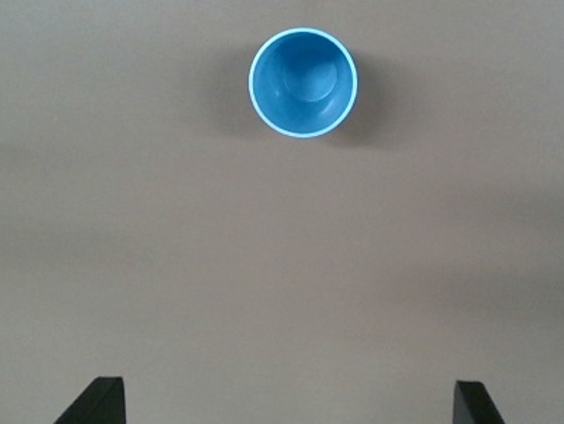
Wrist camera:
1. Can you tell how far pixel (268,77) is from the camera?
18.2 inches.
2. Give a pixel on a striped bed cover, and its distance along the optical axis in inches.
No striped bed cover visible.
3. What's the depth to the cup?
19.4 inches.
